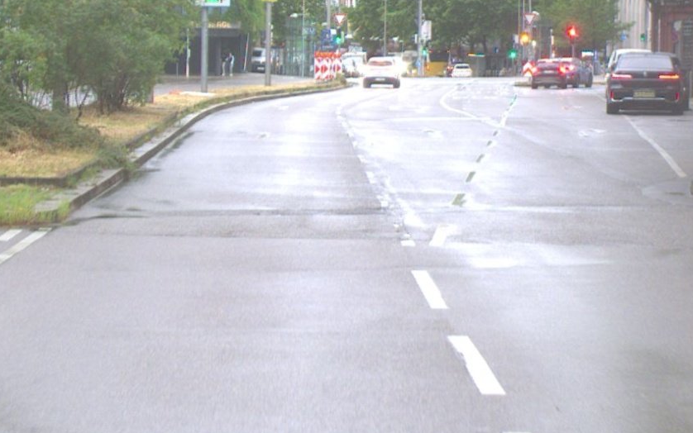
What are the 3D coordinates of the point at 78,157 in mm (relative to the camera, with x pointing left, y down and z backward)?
(3293, -716, -34823)

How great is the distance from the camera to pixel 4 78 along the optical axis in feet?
127

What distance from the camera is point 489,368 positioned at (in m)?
14.8

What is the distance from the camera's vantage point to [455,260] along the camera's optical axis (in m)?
22.0

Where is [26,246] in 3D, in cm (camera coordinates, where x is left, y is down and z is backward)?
(269, 25, -2389)

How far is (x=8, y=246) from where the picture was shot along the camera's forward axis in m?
23.8

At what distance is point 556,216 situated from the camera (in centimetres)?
2756

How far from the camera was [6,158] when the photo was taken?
34.3 metres

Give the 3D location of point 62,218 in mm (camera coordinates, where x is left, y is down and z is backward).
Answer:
(2762, 22, -27580)

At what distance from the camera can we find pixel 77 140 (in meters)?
38.0

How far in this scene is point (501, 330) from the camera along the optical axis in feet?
55.3

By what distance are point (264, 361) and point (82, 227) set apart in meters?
11.8

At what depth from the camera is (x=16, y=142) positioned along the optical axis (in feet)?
124
